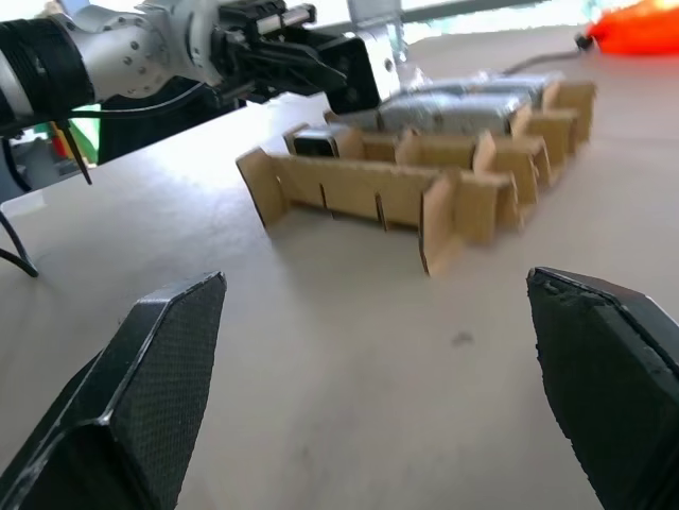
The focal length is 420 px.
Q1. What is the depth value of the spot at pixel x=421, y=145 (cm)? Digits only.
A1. 25.8

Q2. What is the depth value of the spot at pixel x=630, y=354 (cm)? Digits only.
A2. 6.3

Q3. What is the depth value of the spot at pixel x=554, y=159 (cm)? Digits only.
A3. 25.8

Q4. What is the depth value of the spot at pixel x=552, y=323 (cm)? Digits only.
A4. 8.7

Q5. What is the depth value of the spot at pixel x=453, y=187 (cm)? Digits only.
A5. 20.6

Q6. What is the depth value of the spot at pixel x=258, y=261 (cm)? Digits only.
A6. 26.1

